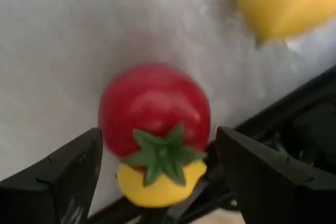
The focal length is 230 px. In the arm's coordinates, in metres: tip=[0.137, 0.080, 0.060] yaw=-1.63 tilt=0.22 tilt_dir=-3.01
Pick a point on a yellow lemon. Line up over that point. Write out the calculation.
Yellow lemon: pixel (293, 1)
Spot straight below the gripper: (158, 126)
Offset right in the picture ≈ 0.060 m
Offset up in the picture ≈ 0.057 m
Picture right, in the arm's axes = (cos(yaw), sin(yaw)) = (cos(-1.63), sin(-1.63)) = (-0.059, -0.998)
Picture up, in the arm's axes = (-sin(yaw), cos(yaw)) = (0.998, -0.059)
Move = offset right * picture right + offset up * picture up = 0.060 * (-0.059, -0.998) + 0.057 * (0.998, -0.059) = (0.053, -0.063) m
New position = tip + move = (0.137, 0.080) + (0.053, -0.063) = (0.190, 0.017) m
Distance to move = sqrt(0.053^2 + (-0.063)^2) = 0.082 m
Lined up to begin with (within 0.02 m)? 0.082 >= 0.02, so no
